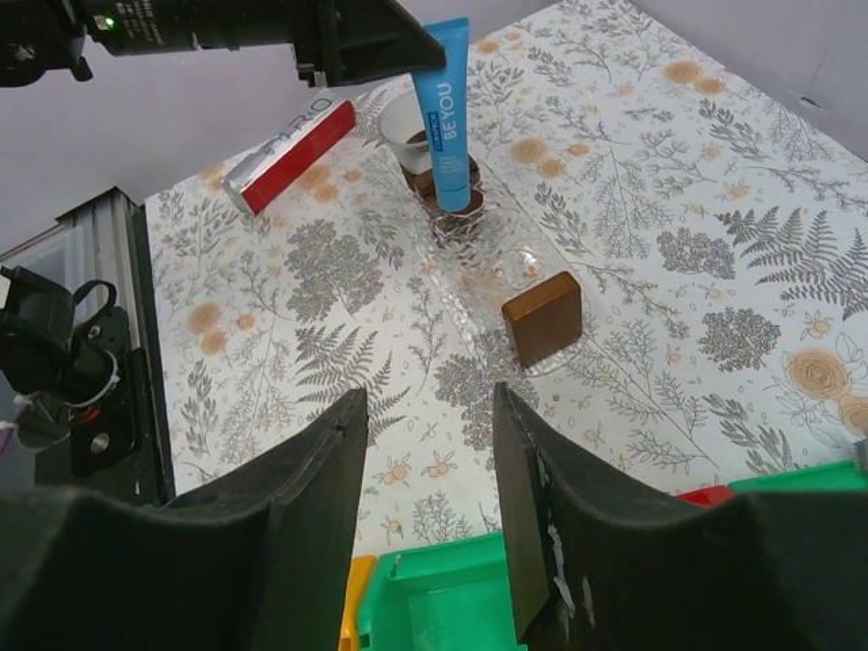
Input: How long is the red-and-silver box from one end to the other (m)? Answer in JSON.
Output: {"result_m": 0.189}
Input: Do you think the red-and-silver box or the bright-blue tube is closer to the camera? Answer in JSON.
Output: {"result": "bright-blue tube"}
Input: Distance, the red-and-silver box @ (290, 155) to the bright-blue tube @ (445, 106) (m)? Answer in JSON.
Output: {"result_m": 0.323}
